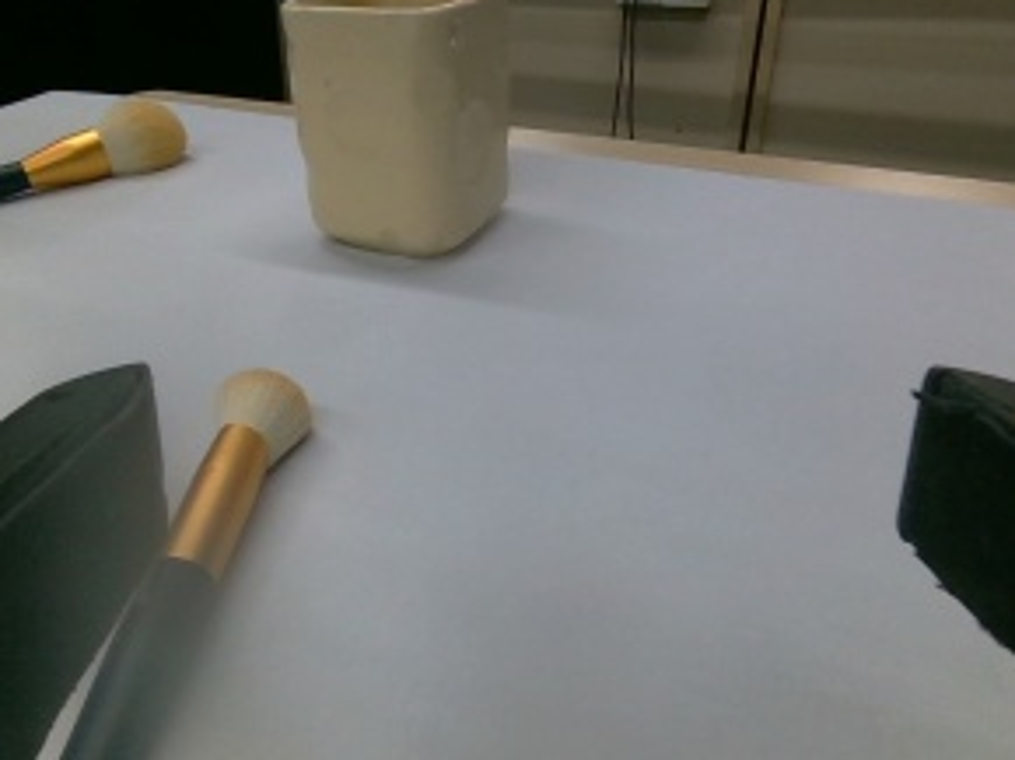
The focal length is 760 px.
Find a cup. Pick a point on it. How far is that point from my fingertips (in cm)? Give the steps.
Where the fingertips would meet: at (520, 382), depth ≈ 11.2 cm
Cup: at (397, 43), depth ≈ 29.6 cm
Ahead = object depth - fingertip depth = 29.6 - 11.2 = 18.4 cm
Right of the fingertips ≈ -3.3 cm
Down from the fingertips ≈ -12.1 cm
Straight-line distance = sqrt(ahead^2 + right^2 + down^2) = sqrt(18.4^2 + (-3.3)^2 + (-12.1)^2) = 22.3 cm
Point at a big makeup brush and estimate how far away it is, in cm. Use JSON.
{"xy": [134, 141], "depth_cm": 45.8}
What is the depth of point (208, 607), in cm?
18.9
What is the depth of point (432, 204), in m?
0.333
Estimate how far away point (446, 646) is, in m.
0.179
